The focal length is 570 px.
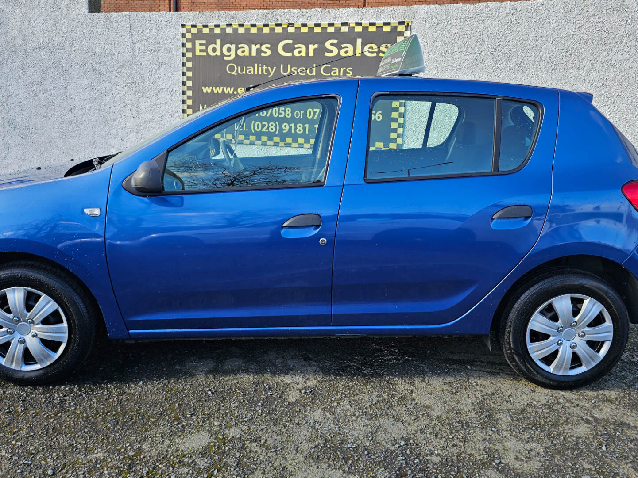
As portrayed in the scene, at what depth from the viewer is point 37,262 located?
2.92 metres

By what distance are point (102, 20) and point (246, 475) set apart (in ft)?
20.2

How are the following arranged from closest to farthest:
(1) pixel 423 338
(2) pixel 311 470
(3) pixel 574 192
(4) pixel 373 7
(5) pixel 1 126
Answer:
(2) pixel 311 470 < (3) pixel 574 192 < (1) pixel 423 338 < (4) pixel 373 7 < (5) pixel 1 126

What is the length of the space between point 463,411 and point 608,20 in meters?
4.20

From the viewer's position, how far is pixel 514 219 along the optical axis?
293 centimetres

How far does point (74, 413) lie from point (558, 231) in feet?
8.55

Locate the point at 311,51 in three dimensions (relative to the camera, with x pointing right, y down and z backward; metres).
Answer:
(-0.09, -2.08, -6.28)

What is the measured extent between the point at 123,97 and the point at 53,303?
15.0ft

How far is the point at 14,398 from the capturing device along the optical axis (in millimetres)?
2886

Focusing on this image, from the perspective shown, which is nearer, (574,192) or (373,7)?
(574,192)

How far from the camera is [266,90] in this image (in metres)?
3.05

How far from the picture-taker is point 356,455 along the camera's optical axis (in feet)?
8.25

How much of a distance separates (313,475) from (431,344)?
1.54 metres

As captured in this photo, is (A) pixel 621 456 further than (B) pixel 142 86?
No

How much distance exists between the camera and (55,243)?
9.28 ft

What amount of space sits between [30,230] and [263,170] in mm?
1208

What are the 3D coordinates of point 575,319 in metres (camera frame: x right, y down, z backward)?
(1.36, 0.43, -3.04)

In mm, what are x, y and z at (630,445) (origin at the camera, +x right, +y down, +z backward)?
(1446, 962, -2661)

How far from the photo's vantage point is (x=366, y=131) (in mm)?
2996

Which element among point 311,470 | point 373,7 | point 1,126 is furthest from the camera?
point 1,126

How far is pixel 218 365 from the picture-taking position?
3.29 metres

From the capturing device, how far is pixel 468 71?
5.81m

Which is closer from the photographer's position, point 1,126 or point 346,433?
point 346,433
